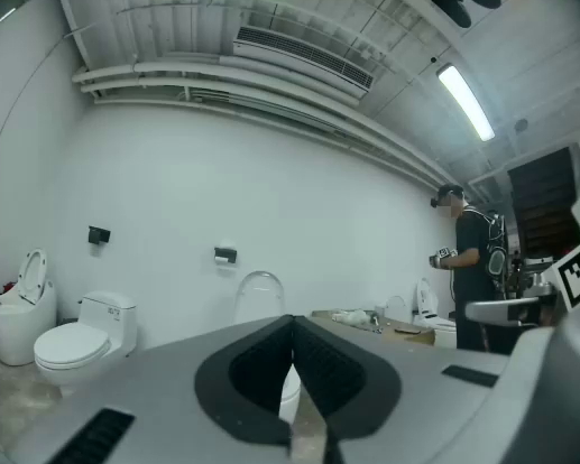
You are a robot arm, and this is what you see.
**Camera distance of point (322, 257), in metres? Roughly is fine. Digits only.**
1.57

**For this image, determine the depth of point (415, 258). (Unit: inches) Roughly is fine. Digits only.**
81

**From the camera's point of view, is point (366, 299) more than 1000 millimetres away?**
Yes.

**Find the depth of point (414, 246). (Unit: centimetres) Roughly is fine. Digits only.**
209

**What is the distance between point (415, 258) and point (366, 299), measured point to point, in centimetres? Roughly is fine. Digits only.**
109

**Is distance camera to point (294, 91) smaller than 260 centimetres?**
Yes.

